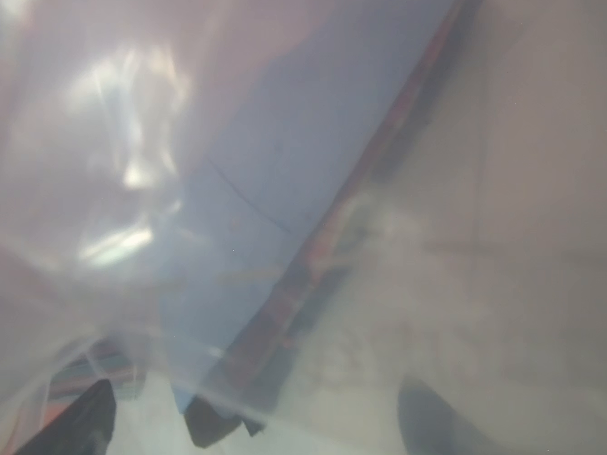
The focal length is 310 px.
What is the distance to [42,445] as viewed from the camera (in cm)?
6.4

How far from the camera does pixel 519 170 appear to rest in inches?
5.64

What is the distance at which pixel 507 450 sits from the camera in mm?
131

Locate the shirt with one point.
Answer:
(263,164)

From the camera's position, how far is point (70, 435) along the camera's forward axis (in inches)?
2.74

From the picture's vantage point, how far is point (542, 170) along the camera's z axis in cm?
13.9
